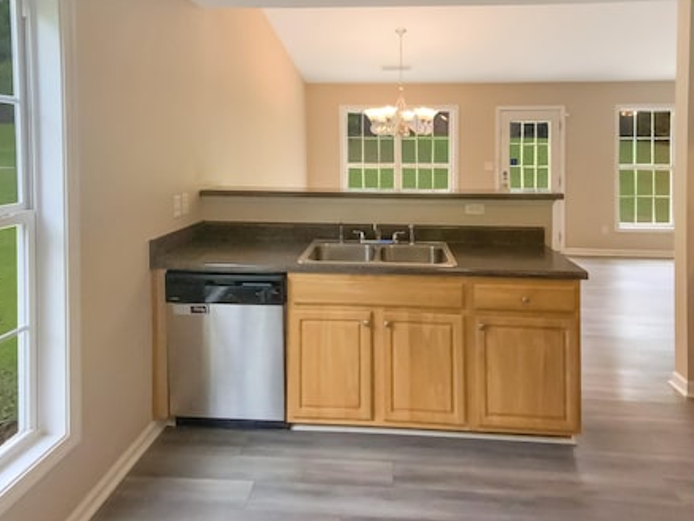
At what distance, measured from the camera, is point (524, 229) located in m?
3.37

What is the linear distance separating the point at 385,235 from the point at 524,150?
5408 millimetres

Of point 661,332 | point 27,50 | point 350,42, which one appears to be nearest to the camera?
point 27,50

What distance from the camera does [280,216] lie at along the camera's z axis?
3.66 metres

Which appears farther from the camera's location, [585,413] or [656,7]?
[656,7]

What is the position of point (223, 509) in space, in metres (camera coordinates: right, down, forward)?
(-0.48, 0.96, 2.40)

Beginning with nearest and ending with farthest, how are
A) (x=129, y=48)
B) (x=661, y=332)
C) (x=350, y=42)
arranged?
(x=129, y=48)
(x=661, y=332)
(x=350, y=42)

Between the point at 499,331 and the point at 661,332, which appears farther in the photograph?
the point at 661,332

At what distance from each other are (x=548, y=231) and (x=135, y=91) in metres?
2.27

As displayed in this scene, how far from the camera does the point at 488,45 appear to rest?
6595 mm

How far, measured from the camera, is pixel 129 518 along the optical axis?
2.34 m

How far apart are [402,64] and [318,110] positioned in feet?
5.16

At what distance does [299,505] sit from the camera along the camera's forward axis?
2.42 meters

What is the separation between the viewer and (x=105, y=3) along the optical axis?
7.95 ft

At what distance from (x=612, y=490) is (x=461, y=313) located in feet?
3.15

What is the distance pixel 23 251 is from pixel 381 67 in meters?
6.21

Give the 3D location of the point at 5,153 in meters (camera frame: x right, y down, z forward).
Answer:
(-1.11, -0.35, 2.01)

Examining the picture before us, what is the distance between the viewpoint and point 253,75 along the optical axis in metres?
5.22

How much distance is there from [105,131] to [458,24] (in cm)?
453

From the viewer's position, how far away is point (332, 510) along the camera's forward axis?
238 centimetres

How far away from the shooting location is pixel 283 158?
267 inches

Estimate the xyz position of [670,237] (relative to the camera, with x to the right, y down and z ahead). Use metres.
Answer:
(4.41, -0.31, 8.04)

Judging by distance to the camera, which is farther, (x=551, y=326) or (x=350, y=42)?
(x=350, y=42)
